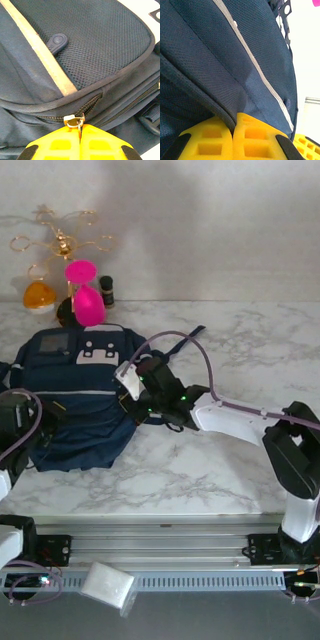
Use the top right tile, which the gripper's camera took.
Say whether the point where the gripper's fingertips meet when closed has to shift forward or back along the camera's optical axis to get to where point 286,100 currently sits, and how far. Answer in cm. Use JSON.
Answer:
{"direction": "forward", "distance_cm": 6.9}

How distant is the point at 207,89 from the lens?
2.48 inches

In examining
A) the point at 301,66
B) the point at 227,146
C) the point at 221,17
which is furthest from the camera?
the point at 301,66

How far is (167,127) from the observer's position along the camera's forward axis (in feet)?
0.221

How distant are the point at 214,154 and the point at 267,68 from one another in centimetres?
8.9

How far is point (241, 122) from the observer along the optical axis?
0.250ft

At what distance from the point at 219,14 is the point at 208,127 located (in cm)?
6.4

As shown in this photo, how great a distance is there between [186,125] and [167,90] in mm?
25

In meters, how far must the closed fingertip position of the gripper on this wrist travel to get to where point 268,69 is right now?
0.060

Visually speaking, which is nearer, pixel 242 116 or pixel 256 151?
pixel 256 151

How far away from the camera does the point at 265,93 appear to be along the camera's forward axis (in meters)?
0.125

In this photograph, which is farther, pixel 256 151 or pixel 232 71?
pixel 232 71

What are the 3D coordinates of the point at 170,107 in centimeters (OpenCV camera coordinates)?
(-3.7, 1.4, 6.7)

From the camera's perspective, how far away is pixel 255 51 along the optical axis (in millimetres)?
110

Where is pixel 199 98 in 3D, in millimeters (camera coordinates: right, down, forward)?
(-19, 9, 60)

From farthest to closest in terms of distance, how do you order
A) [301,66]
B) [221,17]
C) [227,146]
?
1. [301,66]
2. [221,17]
3. [227,146]

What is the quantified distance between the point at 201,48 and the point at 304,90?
2.947ft

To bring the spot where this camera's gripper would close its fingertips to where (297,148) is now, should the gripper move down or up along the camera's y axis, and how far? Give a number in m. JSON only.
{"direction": "down", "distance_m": 0.074}

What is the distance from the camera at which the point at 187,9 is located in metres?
0.062

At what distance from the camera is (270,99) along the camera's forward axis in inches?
5.29

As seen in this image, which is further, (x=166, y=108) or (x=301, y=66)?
(x=301, y=66)

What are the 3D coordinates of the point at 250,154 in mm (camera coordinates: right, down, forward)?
(5, 34, 61)

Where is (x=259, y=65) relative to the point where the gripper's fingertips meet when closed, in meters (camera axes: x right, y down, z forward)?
(0.022, -0.042, 0.021)

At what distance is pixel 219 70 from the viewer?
80mm

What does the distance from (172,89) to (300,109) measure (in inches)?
33.66

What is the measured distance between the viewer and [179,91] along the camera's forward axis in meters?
0.064
